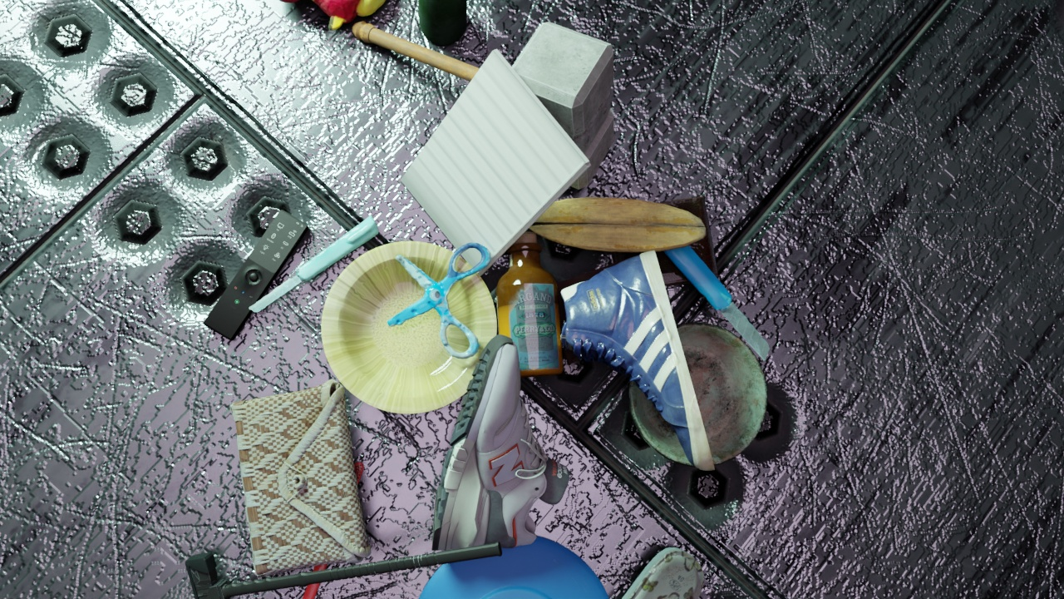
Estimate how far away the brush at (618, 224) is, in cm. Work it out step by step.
Opposite edges: (531, 226), (706, 232)
Physical size across the view ≈ 19.3 cm
Apparent size = √((706 - 531)² + (232 - 226)²) = 175 px
Focal length ≈ 760 px
Distance = focal length · physical size / apparent size = 760 · 19.3 / 175 = 83.8 cm
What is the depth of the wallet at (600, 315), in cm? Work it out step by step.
Opposite edges: (635, 257), (603, 361)
Physical size across the view ≈ 12.2 cm
Apparent size = √((635 - 603)² + (361 - 257)²) = 109 px
Distance = focal length · physical size / apparent size = 760 · 12.2 / 109 = 85.1 cm
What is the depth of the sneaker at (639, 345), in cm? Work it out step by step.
Opposite edges: (640, 253), (701, 469)
Physical size across the view ≈ 23.1 cm
Apparent size = √((701 - 640)² + (469 - 253)²) = 224 px
Distance = focal length · physical size / apparent size = 760 · 23.1 / 224 = 78.4 cm
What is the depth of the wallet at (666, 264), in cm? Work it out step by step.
Opposite edges: (613, 258), (715, 258)
Physical size across the view ≈ 11.7 cm
Apparent size = 715 - 613 = 102 px
Distance = focal length · physical size / apparent size = 760 · 11.7 / 102 = 87.2 cm
